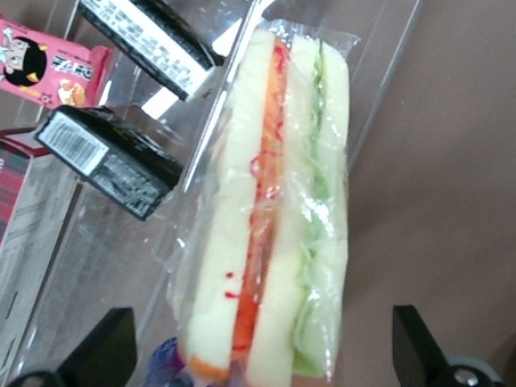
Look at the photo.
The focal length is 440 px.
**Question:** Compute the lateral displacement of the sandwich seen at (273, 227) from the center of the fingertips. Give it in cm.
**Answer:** right 0.3

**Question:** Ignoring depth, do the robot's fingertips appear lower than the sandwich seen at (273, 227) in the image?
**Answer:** yes

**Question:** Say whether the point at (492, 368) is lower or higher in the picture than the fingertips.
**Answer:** lower

